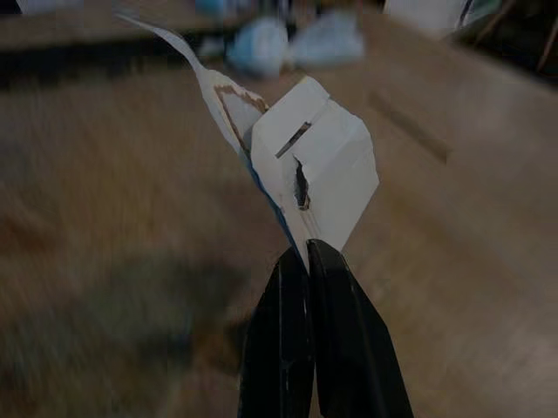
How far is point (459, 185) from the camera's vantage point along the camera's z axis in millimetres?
247

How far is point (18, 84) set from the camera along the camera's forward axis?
0.29m

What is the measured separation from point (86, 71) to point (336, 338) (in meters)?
0.32

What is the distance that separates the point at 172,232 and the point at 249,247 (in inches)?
1.80

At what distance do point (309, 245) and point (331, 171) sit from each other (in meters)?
0.06

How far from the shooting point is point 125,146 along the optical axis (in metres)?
0.25

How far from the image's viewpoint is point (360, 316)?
72mm

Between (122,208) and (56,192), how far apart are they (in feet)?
0.15

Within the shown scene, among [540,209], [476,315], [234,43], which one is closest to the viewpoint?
[476,315]

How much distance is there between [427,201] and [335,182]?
0.365 feet

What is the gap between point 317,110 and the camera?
148mm

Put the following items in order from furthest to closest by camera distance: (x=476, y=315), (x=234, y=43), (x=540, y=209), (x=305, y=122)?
(x=234, y=43)
(x=540, y=209)
(x=476, y=315)
(x=305, y=122)

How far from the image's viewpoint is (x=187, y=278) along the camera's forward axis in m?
0.19

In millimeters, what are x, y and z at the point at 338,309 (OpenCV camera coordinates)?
(12, 22, 72)

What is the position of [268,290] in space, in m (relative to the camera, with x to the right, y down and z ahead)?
(-0.003, 0.020, 0.082)

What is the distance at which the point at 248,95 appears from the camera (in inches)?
4.98

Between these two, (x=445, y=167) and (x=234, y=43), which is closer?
(x=445, y=167)

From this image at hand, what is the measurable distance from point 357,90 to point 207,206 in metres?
0.18

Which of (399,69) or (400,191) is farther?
(399,69)

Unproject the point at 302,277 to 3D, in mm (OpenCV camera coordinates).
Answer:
(5, 17, 84)

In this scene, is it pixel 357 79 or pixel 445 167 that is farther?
pixel 357 79

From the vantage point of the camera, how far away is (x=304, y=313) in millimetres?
74

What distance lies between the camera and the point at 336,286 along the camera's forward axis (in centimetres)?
7.8
